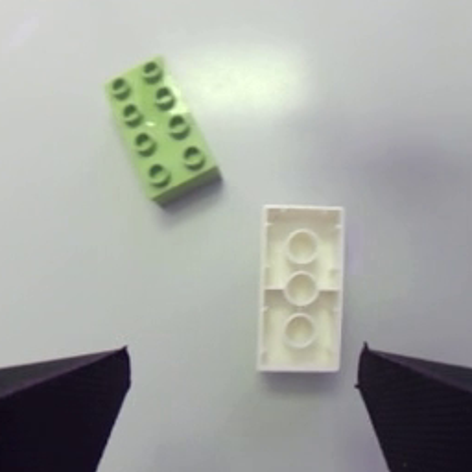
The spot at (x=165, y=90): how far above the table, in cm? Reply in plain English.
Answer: It's 1.9 cm up.
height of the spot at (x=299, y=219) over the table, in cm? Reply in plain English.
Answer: Its height is 2.0 cm.
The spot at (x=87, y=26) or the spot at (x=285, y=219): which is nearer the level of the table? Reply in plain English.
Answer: It's the spot at (x=87, y=26).
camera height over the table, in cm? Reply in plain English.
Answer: The camera is at 18.0 cm.
